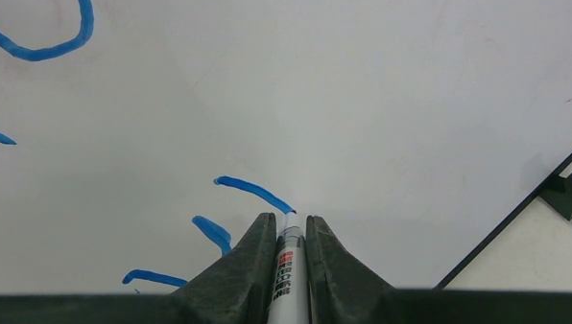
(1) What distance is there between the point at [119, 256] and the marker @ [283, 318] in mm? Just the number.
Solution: 101
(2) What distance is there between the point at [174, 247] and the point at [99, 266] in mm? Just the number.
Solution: 28
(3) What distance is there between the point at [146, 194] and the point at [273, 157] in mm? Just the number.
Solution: 51
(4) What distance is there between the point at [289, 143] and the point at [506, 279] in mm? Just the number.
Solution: 184
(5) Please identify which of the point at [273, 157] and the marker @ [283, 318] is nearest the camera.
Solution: marker @ [283, 318]
